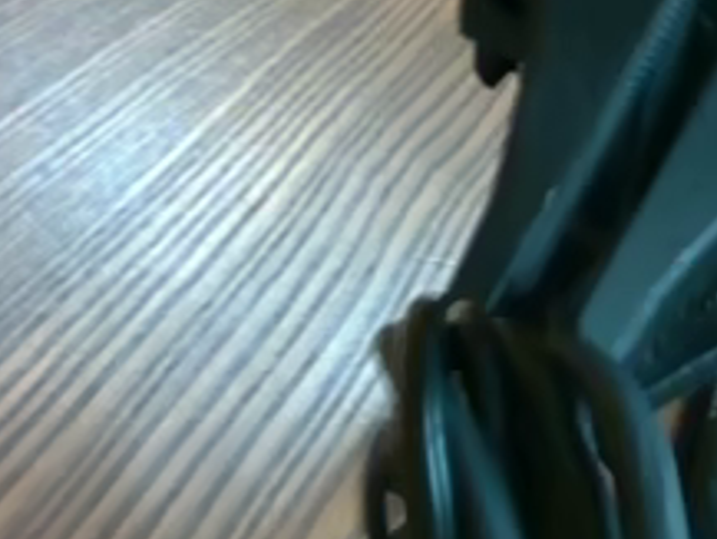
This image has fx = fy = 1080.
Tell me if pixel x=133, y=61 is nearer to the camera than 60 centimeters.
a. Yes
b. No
a
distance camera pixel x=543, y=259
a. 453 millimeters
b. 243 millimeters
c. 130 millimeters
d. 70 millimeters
c
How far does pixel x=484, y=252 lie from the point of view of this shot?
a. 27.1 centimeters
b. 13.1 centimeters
b
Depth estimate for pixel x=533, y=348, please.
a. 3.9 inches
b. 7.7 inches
a
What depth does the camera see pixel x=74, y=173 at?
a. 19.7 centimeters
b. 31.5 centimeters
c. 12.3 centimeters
b
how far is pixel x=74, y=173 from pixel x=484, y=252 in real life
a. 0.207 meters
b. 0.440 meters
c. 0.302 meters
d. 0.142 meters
a
